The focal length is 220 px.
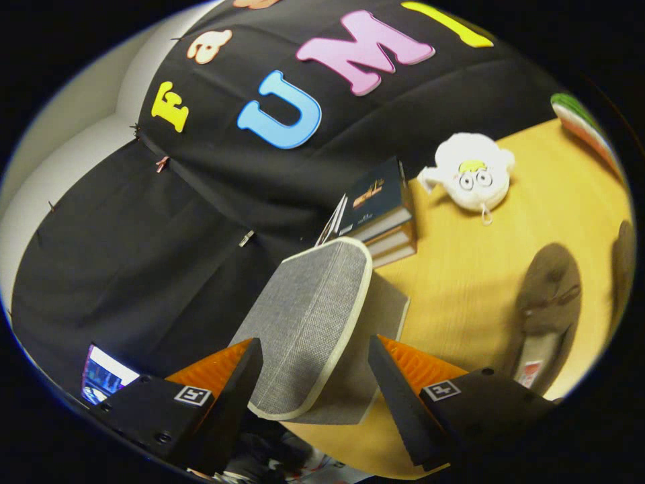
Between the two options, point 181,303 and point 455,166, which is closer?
point 455,166

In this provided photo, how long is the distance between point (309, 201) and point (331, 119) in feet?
1.391

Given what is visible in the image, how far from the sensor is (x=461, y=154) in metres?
0.324

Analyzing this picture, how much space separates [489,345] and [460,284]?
13.2 centimetres

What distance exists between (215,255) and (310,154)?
2.308ft

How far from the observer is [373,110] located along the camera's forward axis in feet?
1.880

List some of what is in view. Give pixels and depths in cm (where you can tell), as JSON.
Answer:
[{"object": "white plush toy", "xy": [472, 171], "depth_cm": 30.5}, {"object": "storage box lid", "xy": [311, 316]}, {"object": "small lit screen", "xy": [106, 376]}, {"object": "wooden table", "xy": [459, 282], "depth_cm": 30.2}]

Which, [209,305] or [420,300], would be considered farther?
[209,305]

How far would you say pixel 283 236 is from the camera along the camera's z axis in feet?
3.742

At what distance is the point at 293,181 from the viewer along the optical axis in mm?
898

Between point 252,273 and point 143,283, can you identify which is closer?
point 143,283

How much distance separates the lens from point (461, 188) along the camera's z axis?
33.5 centimetres

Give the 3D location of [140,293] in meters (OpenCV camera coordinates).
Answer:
(-0.833, 0.259, 0.724)

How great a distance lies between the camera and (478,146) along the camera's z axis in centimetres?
30.0

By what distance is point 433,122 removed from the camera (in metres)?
0.530

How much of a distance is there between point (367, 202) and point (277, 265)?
2.615 ft

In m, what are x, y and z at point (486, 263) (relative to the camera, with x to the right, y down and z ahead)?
(0.262, 0.036, 0.280)

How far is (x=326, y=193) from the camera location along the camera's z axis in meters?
0.892
